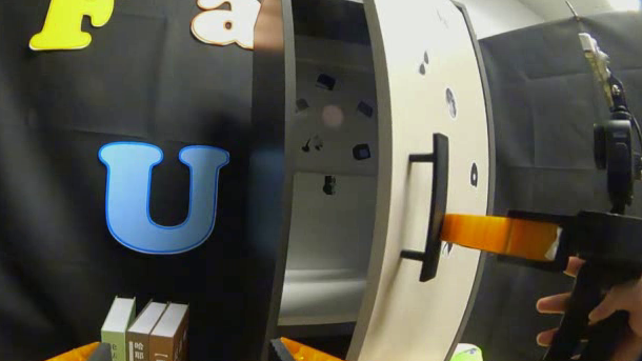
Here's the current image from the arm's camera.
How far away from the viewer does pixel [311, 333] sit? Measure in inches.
approx. 18.8 inches
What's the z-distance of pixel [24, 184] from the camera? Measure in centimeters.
approx. 55.9 centimeters
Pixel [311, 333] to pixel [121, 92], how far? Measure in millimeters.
approx. 770 millimeters
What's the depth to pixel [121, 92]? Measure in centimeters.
approx. 72.6 centimeters
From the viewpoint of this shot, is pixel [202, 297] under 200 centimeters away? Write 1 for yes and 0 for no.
1
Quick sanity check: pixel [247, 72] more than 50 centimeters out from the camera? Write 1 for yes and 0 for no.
1
